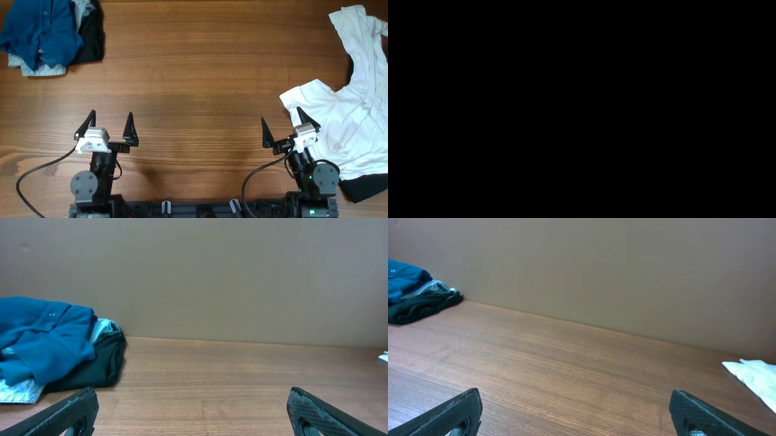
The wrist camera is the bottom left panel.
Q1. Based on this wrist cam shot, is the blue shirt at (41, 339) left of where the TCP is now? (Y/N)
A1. Y

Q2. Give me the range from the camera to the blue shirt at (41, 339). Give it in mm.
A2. around 386 mm

